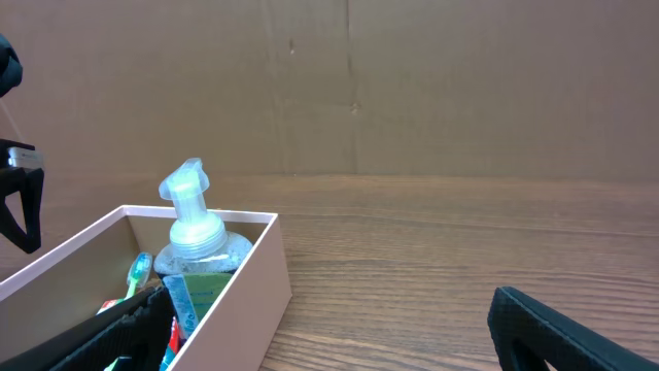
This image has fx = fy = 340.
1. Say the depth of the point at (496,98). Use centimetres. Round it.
52
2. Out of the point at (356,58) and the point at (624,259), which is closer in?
point at (624,259)
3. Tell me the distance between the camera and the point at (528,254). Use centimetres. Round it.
39
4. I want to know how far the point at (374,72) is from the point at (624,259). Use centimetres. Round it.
41
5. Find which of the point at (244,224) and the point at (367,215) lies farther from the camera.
point at (367,215)
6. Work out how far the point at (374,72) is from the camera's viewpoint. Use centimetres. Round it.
55
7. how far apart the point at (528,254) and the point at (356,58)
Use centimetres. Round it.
38
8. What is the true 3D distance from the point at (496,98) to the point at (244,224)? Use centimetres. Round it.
44
